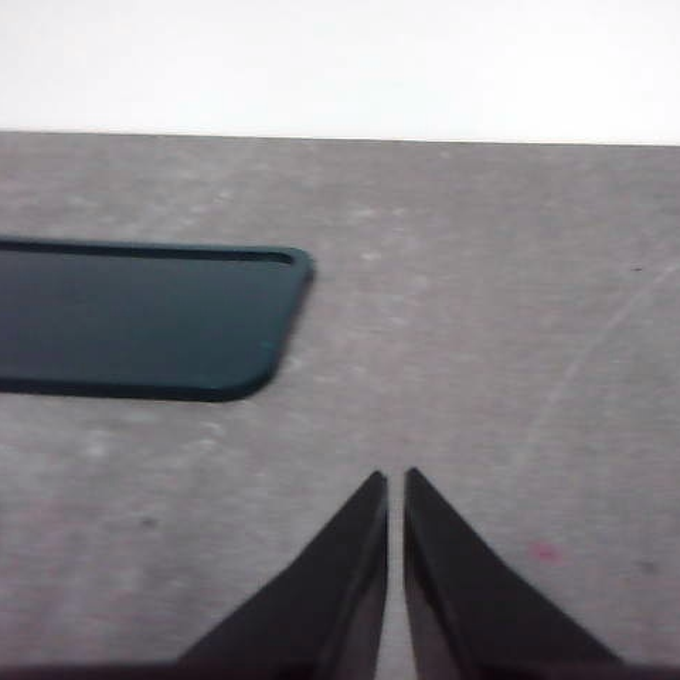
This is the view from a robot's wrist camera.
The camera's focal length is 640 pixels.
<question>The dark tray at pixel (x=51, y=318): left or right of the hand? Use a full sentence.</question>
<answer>Measured against the claw, the dark tray at pixel (x=51, y=318) lies left.</answer>
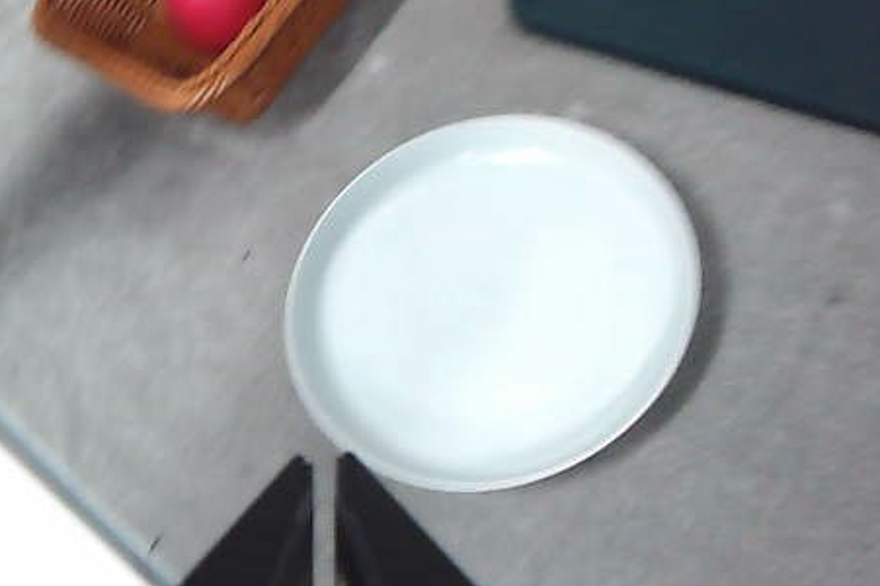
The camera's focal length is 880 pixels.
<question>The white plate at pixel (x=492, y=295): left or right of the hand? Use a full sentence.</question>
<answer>Measured against the claw, the white plate at pixel (x=492, y=295) lies right.</answer>
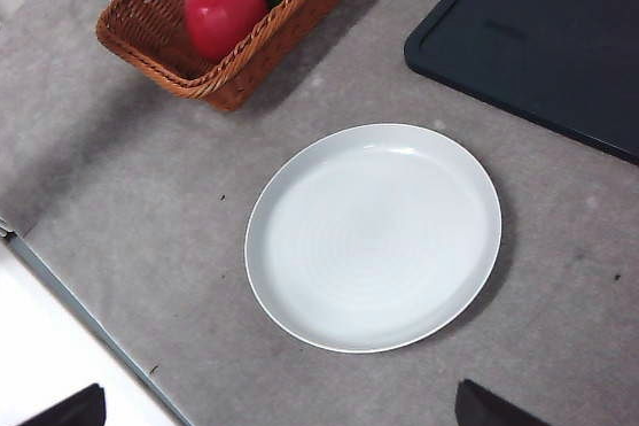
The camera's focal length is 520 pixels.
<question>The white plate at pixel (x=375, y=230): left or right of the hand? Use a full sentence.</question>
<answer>Measured against the claw, the white plate at pixel (x=375, y=230) lies right.</answer>
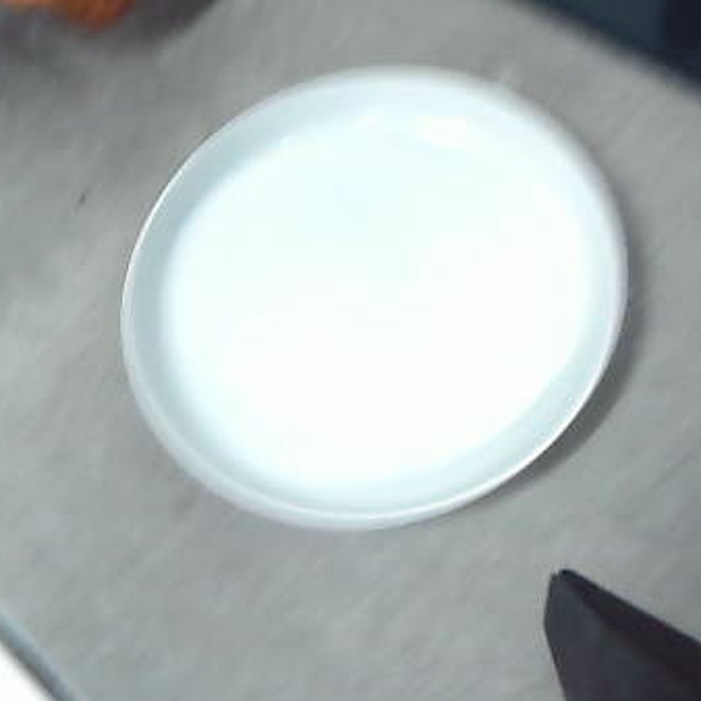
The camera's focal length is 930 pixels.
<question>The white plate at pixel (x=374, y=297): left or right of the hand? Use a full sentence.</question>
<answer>Measured against the claw, the white plate at pixel (x=374, y=297) lies right.</answer>
